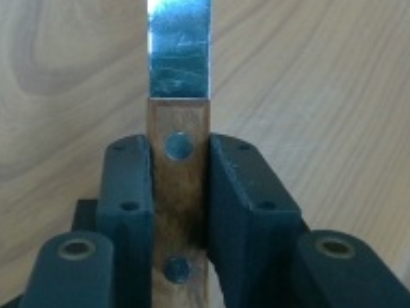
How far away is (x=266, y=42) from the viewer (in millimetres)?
155

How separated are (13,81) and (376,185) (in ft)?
0.414

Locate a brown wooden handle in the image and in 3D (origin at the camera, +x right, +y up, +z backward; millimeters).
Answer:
[179,207], at (-5, -11, -94)

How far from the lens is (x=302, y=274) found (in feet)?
0.225

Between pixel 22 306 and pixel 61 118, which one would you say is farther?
pixel 61 118

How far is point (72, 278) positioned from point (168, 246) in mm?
35

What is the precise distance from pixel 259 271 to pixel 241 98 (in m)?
0.082

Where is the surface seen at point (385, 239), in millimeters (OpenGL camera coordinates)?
(62, -30, -175)

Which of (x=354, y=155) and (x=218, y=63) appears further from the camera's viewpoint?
(x=354, y=155)

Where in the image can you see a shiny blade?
(179,1)

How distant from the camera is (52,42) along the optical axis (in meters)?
0.123

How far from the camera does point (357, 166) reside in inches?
6.70

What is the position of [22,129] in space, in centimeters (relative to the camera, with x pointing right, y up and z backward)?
(-4.8, 0.7, -11.9)

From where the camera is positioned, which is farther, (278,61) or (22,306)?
(278,61)

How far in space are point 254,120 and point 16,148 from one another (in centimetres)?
7.3

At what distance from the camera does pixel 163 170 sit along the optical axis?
9.4 cm

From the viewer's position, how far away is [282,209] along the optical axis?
0.248 ft

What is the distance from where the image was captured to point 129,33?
0.133m

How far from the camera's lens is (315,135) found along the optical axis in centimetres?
16.3
